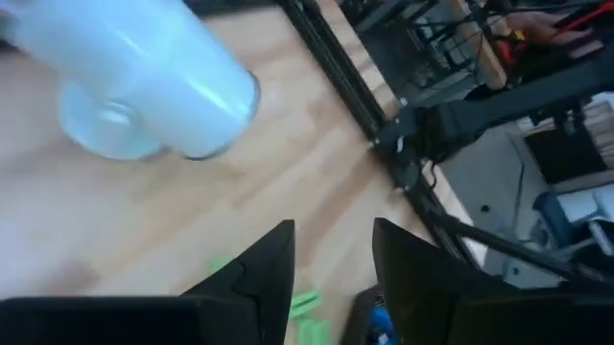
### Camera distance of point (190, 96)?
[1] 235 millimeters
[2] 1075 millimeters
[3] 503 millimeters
[1]

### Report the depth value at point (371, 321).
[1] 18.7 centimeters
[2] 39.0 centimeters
[2]

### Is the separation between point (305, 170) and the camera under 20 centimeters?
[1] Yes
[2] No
[2]

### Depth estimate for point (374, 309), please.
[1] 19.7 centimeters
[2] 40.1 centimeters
[2]

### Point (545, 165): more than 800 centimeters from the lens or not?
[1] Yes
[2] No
[2]

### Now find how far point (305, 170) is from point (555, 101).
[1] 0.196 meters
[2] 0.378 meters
[2]

